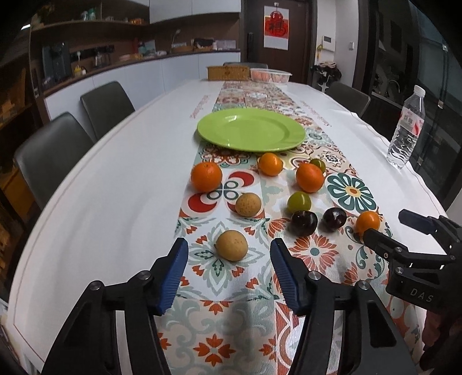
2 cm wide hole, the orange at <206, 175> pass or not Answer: nope
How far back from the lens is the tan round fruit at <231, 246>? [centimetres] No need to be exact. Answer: roughly 15 cm
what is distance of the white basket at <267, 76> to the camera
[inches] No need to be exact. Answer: roughly 33 in
